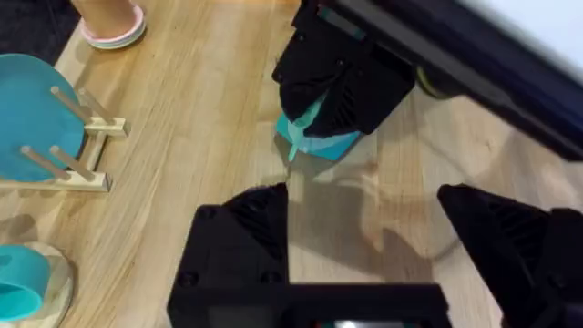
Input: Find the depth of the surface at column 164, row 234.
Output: Approximately 32.0 centimetres.
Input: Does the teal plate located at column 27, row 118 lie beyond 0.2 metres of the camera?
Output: yes
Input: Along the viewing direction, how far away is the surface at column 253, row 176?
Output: It's about 34.7 centimetres away.
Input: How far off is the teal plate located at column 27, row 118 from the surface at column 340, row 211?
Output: Approximately 30.1 centimetres.
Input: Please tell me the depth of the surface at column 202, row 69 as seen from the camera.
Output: Depth: 41.5 centimetres.
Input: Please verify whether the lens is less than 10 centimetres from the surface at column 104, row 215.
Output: no
